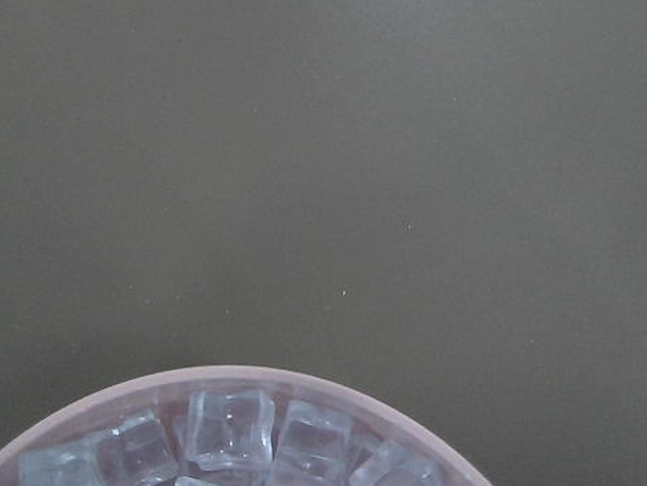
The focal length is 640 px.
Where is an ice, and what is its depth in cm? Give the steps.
Location: (309, 470)
Edge pixels: (278, 445), (345, 464)
Size in the image = √((345 − 278)² + (464 − 445)²) = 70 px
Real size ≈ 2.1 cm
Distance from the camera = focal length × real size / size in the image = 640 × 2.1 / 70 = 19.2 cm
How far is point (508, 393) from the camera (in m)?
0.27
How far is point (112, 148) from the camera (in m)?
0.30
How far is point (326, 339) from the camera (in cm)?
27.9
